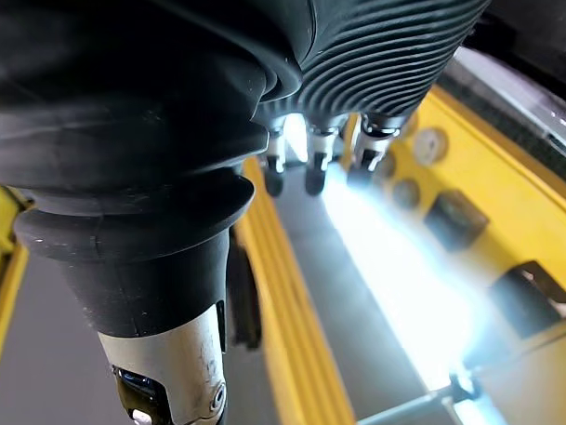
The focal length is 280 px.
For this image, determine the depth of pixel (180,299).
69 mm.
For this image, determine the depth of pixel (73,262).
57 mm.
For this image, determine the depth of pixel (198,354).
79 mm.
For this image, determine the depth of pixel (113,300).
64 mm.
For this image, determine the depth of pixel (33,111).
45 mm.
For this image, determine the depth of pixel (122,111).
47 mm.
